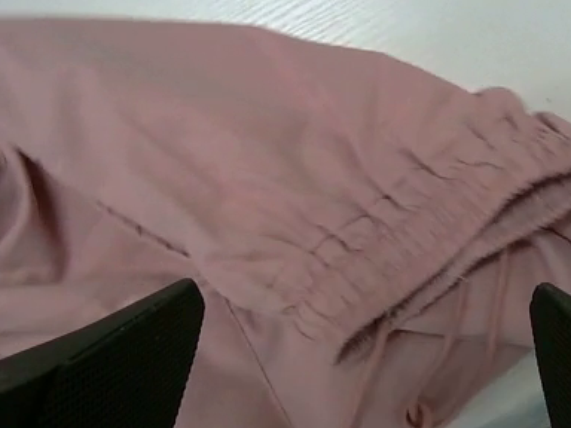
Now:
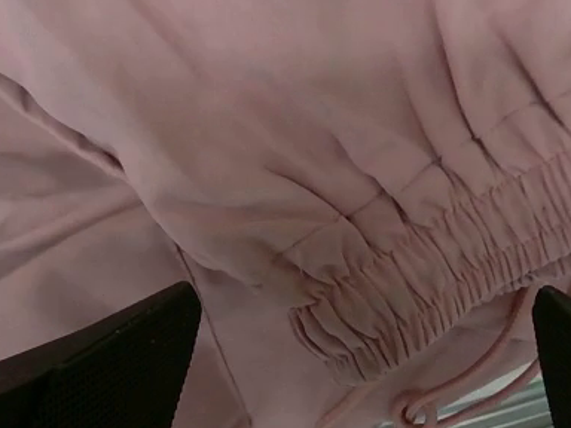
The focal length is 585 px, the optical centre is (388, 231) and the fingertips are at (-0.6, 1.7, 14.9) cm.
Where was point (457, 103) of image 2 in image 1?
[369, 179]
